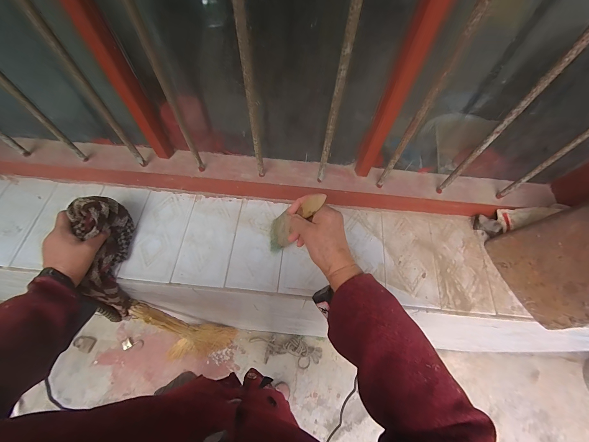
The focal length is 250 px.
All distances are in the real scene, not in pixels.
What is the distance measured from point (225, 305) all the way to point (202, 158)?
0.591 meters

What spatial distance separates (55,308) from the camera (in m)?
0.361

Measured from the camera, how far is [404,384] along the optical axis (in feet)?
0.864

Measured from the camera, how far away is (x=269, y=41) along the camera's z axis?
0.320 metres

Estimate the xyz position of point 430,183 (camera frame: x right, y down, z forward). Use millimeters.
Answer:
(270, -75, 502)

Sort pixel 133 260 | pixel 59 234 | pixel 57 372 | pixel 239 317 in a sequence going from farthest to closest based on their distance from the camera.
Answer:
pixel 57 372, pixel 239 317, pixel 133 260, pixel 59 234

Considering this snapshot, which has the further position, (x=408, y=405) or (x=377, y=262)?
(x=377, y=262)

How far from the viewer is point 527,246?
43.7cm

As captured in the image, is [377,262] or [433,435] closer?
[433,435]

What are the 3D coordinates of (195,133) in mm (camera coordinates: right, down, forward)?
(-206, -184, 529)

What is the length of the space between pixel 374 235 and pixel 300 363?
1012mm

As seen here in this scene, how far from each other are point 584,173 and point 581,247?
0.590 feet

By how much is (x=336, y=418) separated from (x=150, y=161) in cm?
127.3

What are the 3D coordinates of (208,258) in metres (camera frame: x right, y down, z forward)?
(-0.163, 0.072, 0.478)

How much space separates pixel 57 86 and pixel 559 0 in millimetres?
1004

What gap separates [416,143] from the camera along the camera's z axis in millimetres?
804

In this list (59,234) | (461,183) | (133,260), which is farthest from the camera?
(461,183)

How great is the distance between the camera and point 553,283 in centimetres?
40.5

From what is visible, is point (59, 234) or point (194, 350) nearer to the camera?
point (59, 234)

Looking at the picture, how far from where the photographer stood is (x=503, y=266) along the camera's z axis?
47.5 centimetres

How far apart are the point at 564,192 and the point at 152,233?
2.617 feet

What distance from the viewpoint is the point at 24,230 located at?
0.481 meters

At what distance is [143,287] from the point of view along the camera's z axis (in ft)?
1.538
